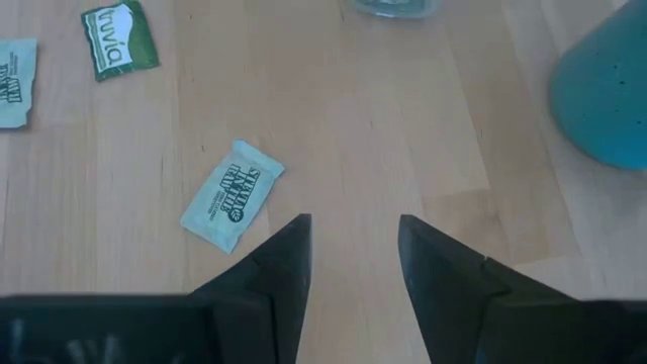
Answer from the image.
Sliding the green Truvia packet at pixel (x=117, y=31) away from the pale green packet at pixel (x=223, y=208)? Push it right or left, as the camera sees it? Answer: left
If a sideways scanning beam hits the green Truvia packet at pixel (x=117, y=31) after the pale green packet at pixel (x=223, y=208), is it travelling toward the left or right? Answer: left
